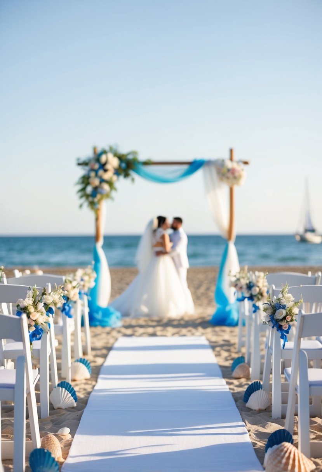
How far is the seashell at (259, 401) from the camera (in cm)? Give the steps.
Opposite edges: (245, 404), (270, 404)
Physical size ~ 19.9 cm
Apparent size = 270 - 245 = 25 px
Focal length ~ 440 px
Distance from the camera = focal length * physical size / apparent size = 440 * 19.9 / 25 = 350.2 cm
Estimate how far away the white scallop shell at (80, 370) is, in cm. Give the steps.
Opposite edges: (70, 374), (90, 374)
Physical size ~ 19.8 cm
Apparent size = 90 - 70 = 20 px
Distance from the camera = focal length * physical size / apparent size = 440 * 19.8 / 20 = 435.6 cm
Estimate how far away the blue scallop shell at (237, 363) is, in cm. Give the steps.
Opposite edges: (230, 368), (244, 357)
Physical size ~ 18.3 cm
Apparent size = sqrt((244 - 230)**2 + (368 - 357)**2) = 18 px
Distance from the camera = focal length * physical size / apparent size = 440 * 18.3 / 18 = 447.3 cm
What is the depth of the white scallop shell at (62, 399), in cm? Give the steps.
Opposite edges: (49, 400), (74, 400)
Physical size ~ 20.6 cm
Apparent size = 74 - 49 = 25 px
Distance from the camera = focal length * physical size / apparent size = 440 * 20.6 / 25 = 362.6 cm
